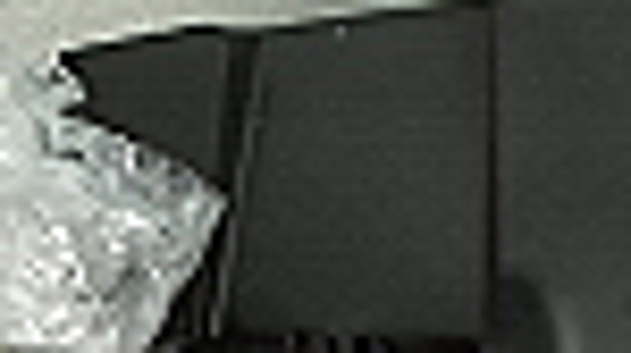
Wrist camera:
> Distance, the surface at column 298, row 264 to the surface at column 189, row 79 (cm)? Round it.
16 centimeters.
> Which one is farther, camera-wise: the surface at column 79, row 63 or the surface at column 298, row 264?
The surface at column 79, row 63.
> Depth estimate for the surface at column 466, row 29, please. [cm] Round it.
50 centimeters.
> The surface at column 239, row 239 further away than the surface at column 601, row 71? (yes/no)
Yes.
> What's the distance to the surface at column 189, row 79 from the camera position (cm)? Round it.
56 centimeters.
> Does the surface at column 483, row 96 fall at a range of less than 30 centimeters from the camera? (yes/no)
No.
